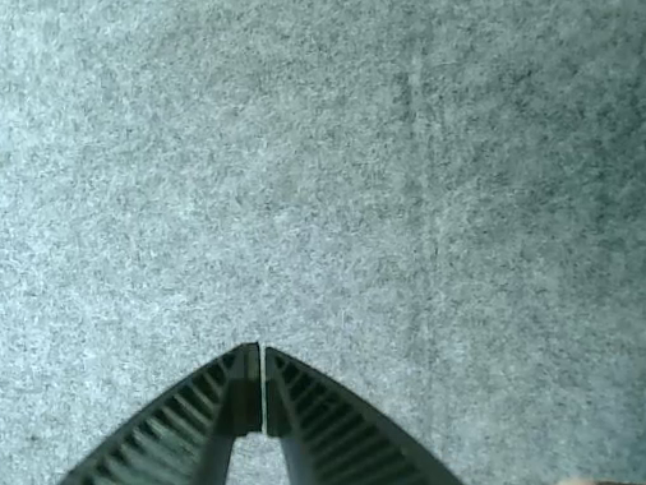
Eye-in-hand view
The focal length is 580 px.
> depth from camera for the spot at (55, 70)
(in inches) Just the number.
12.0
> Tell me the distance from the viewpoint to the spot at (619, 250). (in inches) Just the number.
8.4
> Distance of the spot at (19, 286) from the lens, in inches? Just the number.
12.5
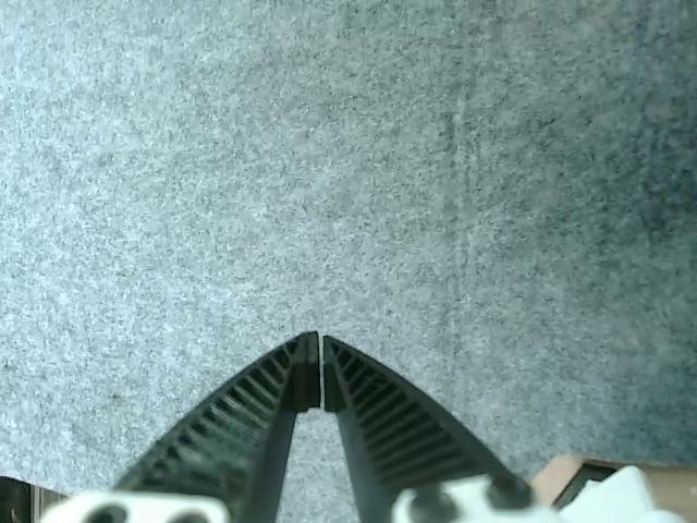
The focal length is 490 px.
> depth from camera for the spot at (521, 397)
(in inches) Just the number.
9.1
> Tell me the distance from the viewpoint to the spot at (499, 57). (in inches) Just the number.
9.2
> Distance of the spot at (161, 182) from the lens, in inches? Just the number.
12.3
